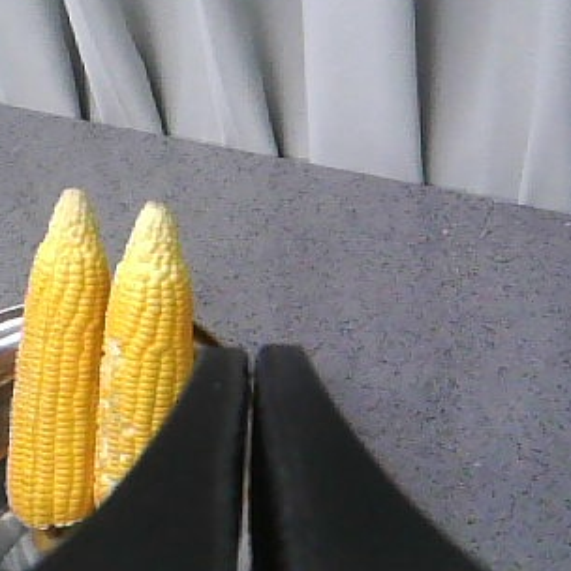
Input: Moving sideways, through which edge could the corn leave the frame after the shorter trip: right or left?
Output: left
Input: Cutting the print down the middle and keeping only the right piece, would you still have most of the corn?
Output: no
